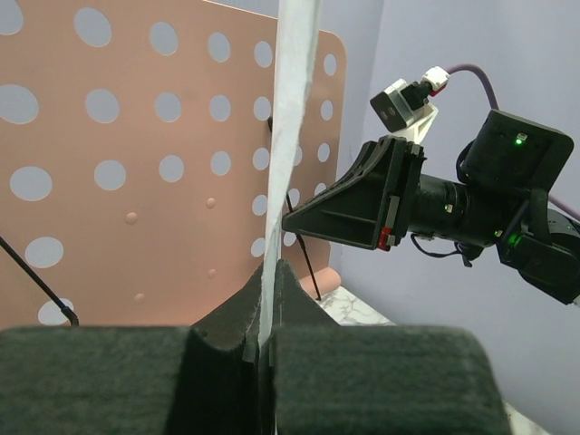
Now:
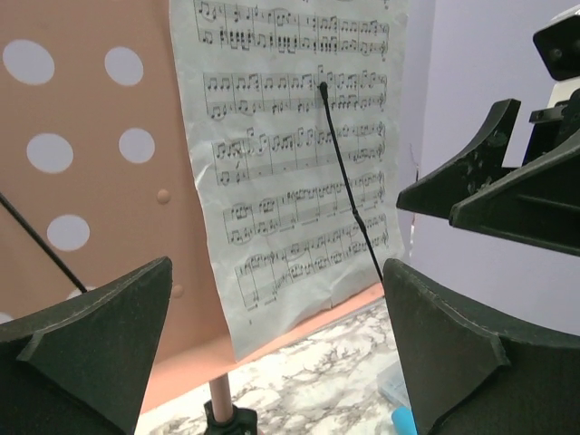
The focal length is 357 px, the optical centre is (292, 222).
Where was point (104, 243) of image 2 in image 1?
[77, 260]
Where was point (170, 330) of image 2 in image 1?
hidden
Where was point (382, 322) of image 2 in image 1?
hidden
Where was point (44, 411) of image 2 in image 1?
on the gripper
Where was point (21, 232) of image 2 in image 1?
[2, 254]
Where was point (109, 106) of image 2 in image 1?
[87, 142]
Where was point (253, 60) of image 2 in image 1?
[215, 99]
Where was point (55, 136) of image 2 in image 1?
[38, 169]
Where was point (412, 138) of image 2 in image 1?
[348, 140]
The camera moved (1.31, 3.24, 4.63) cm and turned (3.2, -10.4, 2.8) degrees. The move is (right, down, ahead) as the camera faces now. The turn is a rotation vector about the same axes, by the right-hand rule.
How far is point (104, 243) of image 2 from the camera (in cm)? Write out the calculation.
Same point in image 1: (77, 260)
Lens distortion: small
With the camera's turn undone = (77, 260) rotated by (-3.2, 10.4, -2.8) degrees = (158, 284)
Parallax in x = 158 - 104 = 54 px
Pixels from centre = 158 - 292 = -134 px
Depth = (focal length * move right - pixels from centre * move ahead) / parallax = (357 * 1.31 - (-134) * 4.63) / 54 = (467.67 - (-620.42)) / 54 = 1088.09 / 54 = 20.1 cm
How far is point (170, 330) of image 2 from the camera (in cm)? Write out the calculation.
Same point in image 1: hidden, so can't triangulate
Depth: about 24.1 cm
